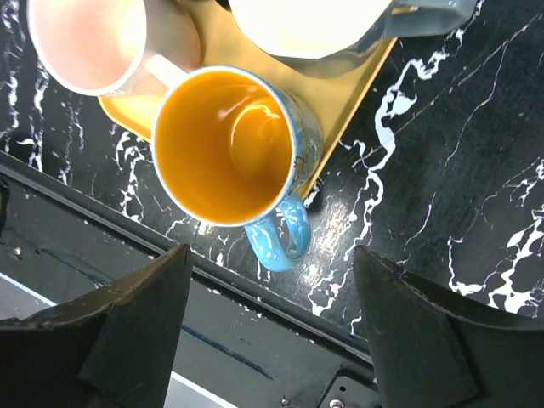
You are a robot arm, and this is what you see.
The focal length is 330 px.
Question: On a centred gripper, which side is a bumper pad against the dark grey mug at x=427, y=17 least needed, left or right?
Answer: left

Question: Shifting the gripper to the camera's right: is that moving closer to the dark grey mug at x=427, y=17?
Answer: yes

